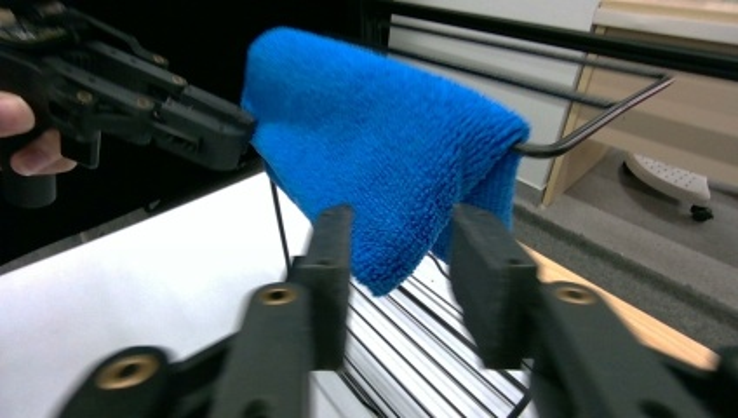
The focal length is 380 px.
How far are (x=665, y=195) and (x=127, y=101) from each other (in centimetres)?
190.0

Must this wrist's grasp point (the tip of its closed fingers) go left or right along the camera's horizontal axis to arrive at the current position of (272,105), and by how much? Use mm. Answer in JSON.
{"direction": "left", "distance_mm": 64}

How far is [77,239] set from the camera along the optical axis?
55.14 inches

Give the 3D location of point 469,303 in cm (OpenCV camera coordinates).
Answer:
(2.3, 2.2, 8.6)

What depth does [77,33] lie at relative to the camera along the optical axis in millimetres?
196

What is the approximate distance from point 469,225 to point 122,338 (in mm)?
405

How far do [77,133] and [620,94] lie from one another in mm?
1391

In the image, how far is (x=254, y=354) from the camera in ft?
0.167

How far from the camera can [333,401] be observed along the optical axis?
31.8 cm

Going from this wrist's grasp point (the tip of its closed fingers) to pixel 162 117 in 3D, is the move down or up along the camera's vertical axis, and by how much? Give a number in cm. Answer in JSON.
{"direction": "up", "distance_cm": 5.1}

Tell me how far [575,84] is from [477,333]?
1378 millimetres

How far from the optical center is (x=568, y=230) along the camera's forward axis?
4.573ft

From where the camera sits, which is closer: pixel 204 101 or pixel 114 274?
pixel 204 101

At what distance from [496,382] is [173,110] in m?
0.322

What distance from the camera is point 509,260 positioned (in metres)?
0.073

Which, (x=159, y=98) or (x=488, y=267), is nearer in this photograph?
(x=488, y=267)

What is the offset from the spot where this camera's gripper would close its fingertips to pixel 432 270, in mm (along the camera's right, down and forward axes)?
(65, 65, 324)

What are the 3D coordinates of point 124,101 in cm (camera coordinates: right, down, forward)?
(-11.1, -4.8, 17.0)

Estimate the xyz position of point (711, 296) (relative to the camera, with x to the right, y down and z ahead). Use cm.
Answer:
(103.3, 26.6, 113.3)

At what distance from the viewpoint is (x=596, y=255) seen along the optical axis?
1.289 m

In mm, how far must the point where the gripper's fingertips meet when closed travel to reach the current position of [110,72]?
193

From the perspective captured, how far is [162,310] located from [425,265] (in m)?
0.291

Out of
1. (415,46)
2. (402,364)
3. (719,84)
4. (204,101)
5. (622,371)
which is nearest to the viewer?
(622,371)

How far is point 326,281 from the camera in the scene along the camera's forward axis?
7.0 cm

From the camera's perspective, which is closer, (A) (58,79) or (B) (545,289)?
(B) (545,289)

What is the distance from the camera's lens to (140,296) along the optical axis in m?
0.412

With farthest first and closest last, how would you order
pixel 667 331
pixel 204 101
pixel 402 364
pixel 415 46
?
pixel 415 46
pixel 667 331
pixel 402 364
pixel 204 101
